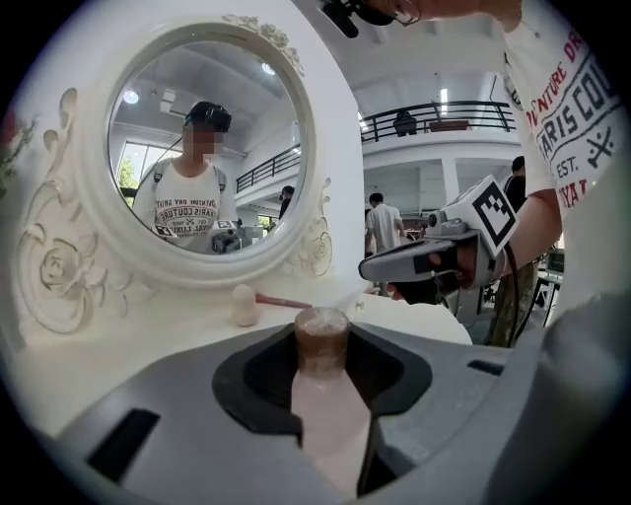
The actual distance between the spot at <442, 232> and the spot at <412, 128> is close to 12.4 feet.
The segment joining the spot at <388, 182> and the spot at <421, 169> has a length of 3.8 feet.
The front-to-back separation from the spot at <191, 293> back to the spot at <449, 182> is 5.1 feet.
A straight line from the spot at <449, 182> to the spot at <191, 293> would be 9.7 feet long.
